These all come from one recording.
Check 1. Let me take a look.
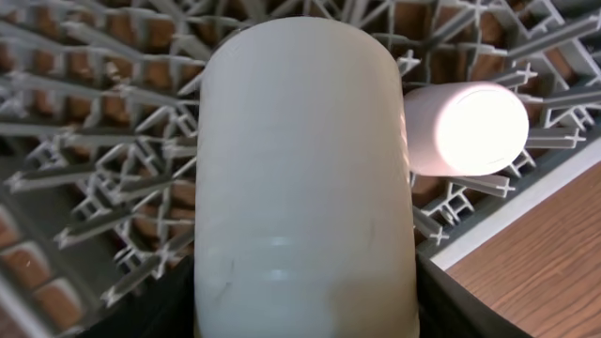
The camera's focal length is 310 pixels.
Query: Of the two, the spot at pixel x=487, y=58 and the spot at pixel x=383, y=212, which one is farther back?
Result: spot at pixel x=487, y=58
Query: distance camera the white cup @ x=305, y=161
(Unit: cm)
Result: 7.4
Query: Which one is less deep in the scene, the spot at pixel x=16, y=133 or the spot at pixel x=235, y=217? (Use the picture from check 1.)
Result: spot at pixel x=235, y=217
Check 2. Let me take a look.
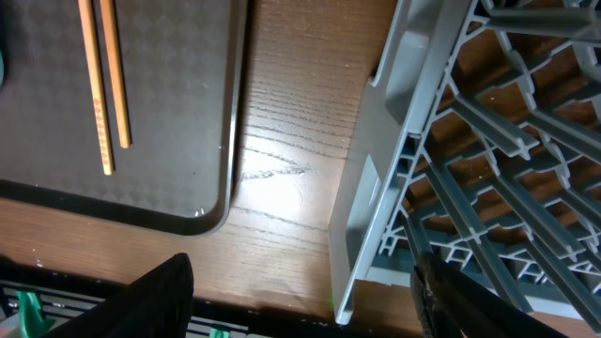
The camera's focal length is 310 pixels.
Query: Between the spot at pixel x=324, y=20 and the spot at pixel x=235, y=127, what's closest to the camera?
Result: spot at pixel x=324, y=20
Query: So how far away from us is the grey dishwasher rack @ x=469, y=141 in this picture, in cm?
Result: 23.0
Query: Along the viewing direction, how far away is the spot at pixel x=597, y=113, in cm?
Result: 21.1
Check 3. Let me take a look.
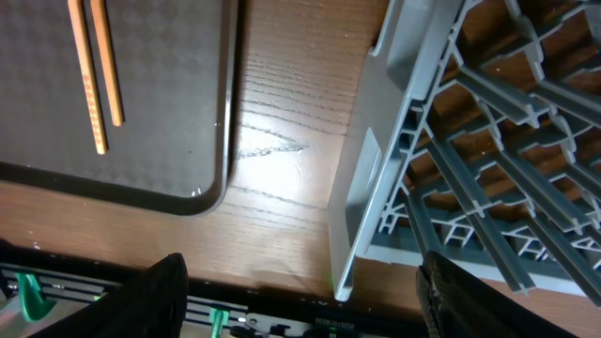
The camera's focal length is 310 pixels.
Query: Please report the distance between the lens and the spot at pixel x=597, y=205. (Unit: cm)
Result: 22.8
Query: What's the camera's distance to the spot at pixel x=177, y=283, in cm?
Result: 8.9
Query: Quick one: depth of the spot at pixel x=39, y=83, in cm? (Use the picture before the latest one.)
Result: 24.9
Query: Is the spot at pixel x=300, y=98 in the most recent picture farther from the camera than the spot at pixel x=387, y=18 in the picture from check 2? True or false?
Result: true
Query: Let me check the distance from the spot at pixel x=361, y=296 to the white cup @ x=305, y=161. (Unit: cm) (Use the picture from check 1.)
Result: 3.4
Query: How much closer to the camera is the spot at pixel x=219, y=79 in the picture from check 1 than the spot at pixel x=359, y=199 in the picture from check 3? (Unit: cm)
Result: 10.3
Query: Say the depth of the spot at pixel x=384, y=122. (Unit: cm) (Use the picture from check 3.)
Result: 15.1
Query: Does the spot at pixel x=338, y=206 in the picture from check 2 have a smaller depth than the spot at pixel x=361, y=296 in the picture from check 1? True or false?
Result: false
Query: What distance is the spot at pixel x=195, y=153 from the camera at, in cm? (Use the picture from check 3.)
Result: 26.8
